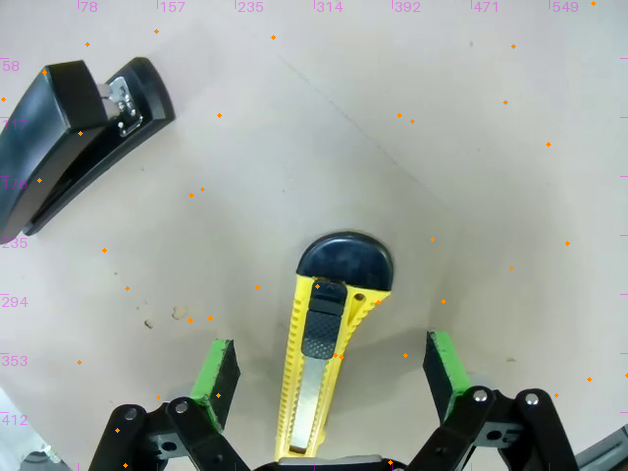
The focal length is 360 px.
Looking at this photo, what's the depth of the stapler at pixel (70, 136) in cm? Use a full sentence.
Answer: The scene depth at the stapler at pixel (70, 136) is 8.9 cm.
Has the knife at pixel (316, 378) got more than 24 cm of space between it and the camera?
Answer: No.
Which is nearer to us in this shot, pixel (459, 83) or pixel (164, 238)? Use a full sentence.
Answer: From the camera's viewpoint, the closer of pixel (459, 83) and pixel (164, 238) is pixel (459, 83).
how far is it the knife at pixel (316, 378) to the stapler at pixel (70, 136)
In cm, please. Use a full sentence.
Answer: The straight-line distance between the knife at pixel (316, 378) and the stapler at pixel (70, 136) is 13.9 cm.
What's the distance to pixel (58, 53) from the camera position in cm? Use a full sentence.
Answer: The photo places pixel (58, 53) at a depth of 12.7 cm.
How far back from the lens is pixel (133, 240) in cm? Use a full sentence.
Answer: The estimated depth of pixel (133, 240) from the camera is 15.3 cm.
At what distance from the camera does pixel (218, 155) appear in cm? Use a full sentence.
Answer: The z-distance from the camera to pixel (218, 155) is 13.5 cm.
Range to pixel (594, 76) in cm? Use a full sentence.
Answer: Seen from the camera, pixel (594, 76) lies at a depth of 10.3 cm.
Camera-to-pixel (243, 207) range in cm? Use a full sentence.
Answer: Pixel (243, 207) appears at a camera distance of 14.1 cm.
